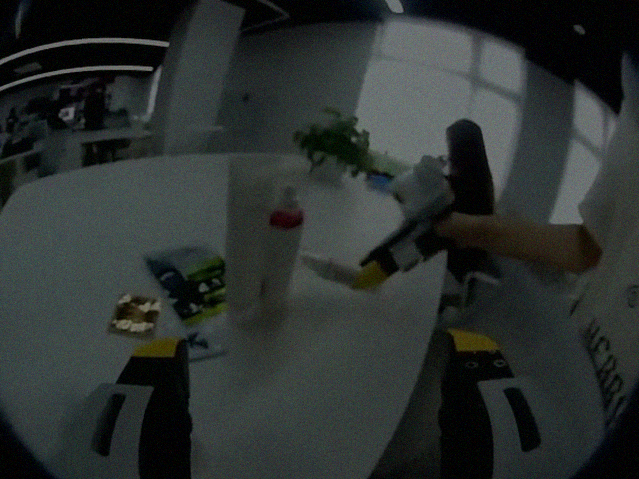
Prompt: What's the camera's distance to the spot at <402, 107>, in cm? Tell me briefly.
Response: About 206.7 cm from the camera.

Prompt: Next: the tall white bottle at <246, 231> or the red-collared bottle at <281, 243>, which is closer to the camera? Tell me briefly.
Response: The tall white bottle is nearer.

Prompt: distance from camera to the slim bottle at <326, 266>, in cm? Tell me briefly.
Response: Depth: 30.9 cm.

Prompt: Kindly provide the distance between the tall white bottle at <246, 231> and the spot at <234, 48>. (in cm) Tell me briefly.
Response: Roughly 430.7 cm.

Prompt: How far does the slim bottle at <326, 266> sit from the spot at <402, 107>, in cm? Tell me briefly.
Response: 242.7 cm or so.

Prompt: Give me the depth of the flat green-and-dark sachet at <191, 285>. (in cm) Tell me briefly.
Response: It's about 27.5 cm away.

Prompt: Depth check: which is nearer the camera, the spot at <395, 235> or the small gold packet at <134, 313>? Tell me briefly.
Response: Pretty sure it's the small gold packet at <134, 313>.

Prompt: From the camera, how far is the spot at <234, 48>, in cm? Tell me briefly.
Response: Looks like 274.4 cm.

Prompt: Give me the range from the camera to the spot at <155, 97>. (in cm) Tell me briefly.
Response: Roughly 202.4 cm from the viewpoint.

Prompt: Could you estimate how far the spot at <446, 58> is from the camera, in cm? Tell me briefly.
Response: Looks like 162.9 cm.

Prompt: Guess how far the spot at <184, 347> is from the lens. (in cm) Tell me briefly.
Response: It's 8.8 cm away.

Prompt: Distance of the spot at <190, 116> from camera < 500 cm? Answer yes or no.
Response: Yes.

